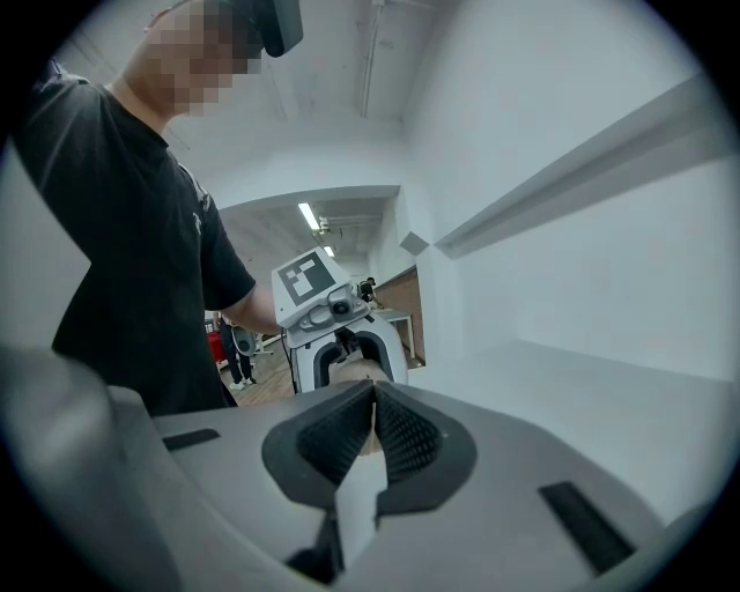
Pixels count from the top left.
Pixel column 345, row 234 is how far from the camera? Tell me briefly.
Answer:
Somewhere near 5.00 meters.
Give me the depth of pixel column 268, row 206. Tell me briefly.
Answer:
It's about 1.63 meters away.
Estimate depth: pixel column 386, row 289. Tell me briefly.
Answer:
Close to 4.48 meters.
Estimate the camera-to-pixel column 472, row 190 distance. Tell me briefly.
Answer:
Its depth is about 0.85 meters.
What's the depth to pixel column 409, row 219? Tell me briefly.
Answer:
Somewhere near 1.47 meters.
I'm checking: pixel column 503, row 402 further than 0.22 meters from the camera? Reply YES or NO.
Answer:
YES.
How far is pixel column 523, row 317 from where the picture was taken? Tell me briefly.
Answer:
Somewhere near 0.79 meters.
